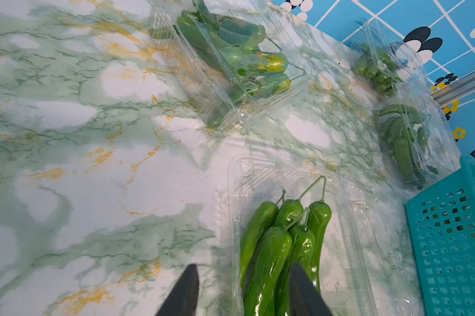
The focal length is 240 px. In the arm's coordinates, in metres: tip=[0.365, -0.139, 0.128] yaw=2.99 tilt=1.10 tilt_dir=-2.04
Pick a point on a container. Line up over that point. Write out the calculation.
Container: pixel (224, 42)
Going straight down, the gripper lands at: (158, 285)
Error right in the picture ≈ 0.016 m
Error up in the picture ≈ 0.202 m
Picture right, in the arm's axes = (cos(yaw), sin(yaw)) = (cos(2.99), sin(2.99)) = (-0.989, 0.151)
Picture up, in the arm's axes = (-sin(yaw), cos(yaw)) = (-0.151, -0.989)
Move = error right * picture right + error up * picture up = 0.016 * (-0.989, 0.151) + 0.202 * (-0.151, -0.989) = (-0.046, -0.197) m
New position = tip + move = (0.365, -0.139) + (-0.046, -0.197) = (0.319, -0.336) m
Length of the move = sqrt((-0.046)^2 + (-0.197)^2) = 0.202 m
Already lined up (within 0.02 m)? 0.202 >= 0.02, so no
